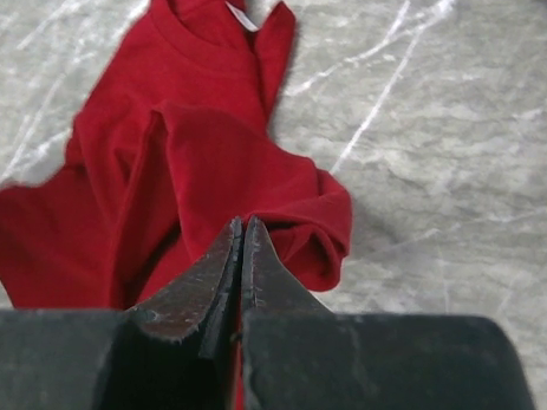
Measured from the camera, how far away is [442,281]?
31.2 centimetres

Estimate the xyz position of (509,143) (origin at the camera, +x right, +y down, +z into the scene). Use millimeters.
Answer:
(159, -41, 312)

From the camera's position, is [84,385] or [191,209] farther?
[191,209]

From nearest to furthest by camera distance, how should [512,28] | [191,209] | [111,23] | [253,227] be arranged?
1. [253,227]
2. [191,209]
3. [512,28]
4. [111,23]

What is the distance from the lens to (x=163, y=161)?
0.998 ft

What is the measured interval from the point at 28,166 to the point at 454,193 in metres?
0.39

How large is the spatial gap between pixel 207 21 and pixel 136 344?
1.235ft

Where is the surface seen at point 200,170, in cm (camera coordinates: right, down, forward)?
(-4.2, -2.0, 26.6)

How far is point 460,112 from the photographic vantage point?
12.81 inches

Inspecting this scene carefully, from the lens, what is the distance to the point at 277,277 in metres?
0.10

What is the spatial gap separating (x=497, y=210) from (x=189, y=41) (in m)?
0.27

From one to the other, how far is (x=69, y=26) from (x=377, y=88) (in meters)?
0.33

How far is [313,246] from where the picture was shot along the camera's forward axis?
19.9 centimetres

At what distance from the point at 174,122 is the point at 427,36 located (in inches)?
8.03

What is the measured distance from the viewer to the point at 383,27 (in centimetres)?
35.4

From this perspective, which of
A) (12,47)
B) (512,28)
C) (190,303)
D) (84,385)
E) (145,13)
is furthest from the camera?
(12,47)

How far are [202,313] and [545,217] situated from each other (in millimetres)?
288

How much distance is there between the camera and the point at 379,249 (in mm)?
328

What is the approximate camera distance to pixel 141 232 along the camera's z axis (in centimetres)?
32.2

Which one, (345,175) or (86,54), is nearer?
(345,175)

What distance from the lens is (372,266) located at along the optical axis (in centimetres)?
32.8

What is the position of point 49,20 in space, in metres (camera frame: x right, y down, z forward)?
(-0.240, -0.197, 0.476)

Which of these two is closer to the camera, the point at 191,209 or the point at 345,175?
the point at 191,209
